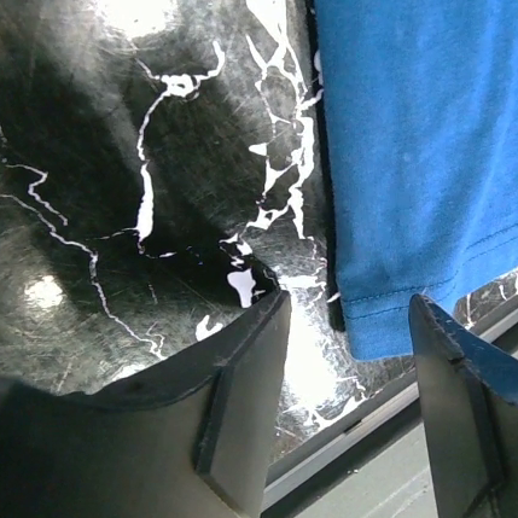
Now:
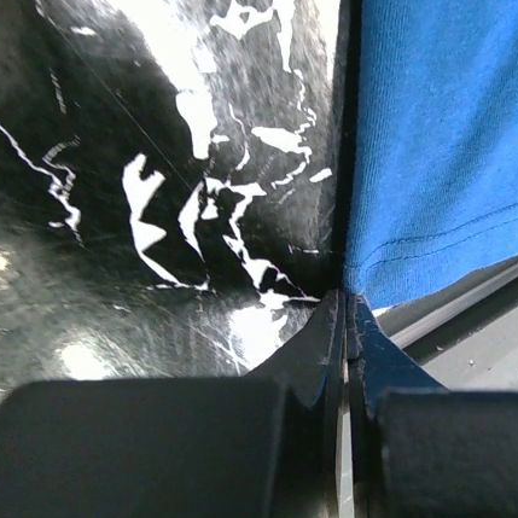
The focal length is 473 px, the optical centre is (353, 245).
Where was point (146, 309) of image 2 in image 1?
hidden
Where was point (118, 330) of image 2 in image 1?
hidden
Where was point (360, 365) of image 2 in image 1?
on the gripper
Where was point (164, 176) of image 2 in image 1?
[224, 320]
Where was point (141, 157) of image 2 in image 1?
[208, 312]
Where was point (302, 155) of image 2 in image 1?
[321, 283]
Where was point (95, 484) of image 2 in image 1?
on the gripper
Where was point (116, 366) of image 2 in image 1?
hidden
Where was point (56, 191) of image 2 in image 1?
[154, 345]
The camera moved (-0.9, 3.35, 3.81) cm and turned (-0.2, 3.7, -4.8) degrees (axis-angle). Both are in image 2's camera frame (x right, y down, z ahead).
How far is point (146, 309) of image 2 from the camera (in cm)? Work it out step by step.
In image 1: hidden, so can't triangulate
Estimated depth ≈ 11.6 cm
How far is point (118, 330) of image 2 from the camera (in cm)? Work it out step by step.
In image 1: hidden, so can't triangulate
Estimated depth ≈ 11.5 cm
